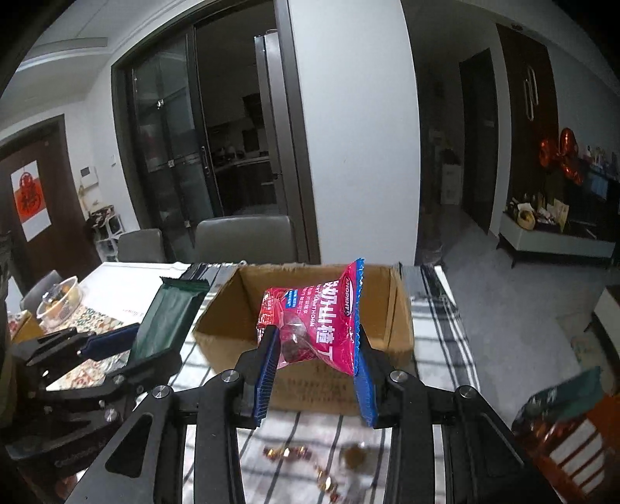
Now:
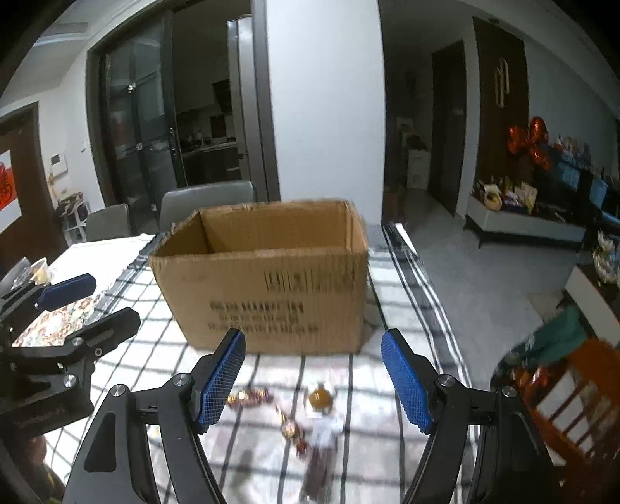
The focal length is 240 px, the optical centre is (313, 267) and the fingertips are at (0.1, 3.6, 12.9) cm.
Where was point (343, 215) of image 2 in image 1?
[387, 282]
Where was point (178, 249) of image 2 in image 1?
[221, 315]
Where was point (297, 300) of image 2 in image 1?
[341, 382]
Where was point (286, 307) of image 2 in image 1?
[331, 386]
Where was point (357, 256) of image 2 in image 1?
[402, 352]
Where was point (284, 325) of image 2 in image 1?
[327, 397]
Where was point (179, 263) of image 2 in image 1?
[225, 342]
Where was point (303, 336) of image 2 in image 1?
[344, 403]
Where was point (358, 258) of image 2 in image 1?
[402, 353]
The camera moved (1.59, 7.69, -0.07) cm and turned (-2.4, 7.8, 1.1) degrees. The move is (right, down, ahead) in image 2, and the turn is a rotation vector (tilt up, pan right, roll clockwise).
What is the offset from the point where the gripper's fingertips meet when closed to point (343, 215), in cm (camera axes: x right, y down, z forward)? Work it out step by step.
Match in image 1: (387, 282)
Lens distortion: small
With the camera's turn undone = (387, 282) rotated by (2.4, -7.8, -1.1) degrees = (353, 271)
Disparity in y = 271 - 215 = 56 px
Pixels from centre = 271 - 267 = 4 px
Depth = (focal length × move down - pixels from centre × move ahead) / disparity = (240 × 7.69 - 4 × (-0.07)) / 56 = (1845.6 - (-0.28)) / 56 = 1845.88 / 56 = 33.0 cm
Right of the camera = (x - centre x) × depth / focal length = (343 - 313) × 33.0 / 240 = 4.1 cm
Down from the camera = (y - centre y) × depth / focal length = (215 - 267) × 33.0 / 240 = -7.2 cm
Offset = (right, down, depth) - fingertips = (4.1, -7.2, 33.0) - (0.1, 3.6, 12.9) = (4.0, -10.8, 20.1) cm
Between the fingers? no
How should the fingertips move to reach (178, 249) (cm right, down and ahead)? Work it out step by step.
Match in image 1: (221, 315)
Lens distortion: too large to triangulate
Depth by eye ≈ 28.2 cm
Right of the camera ≈ -17.9 cm
Down from the camera ≈ -2.4 cm
Offset = (right, down, depth) - fingertips = (-17.9, -2.4, 28.2) - (0.1, 3.6, 12.9) = (-18.0, -6.0, 15.3) cm
Between the fingers? no
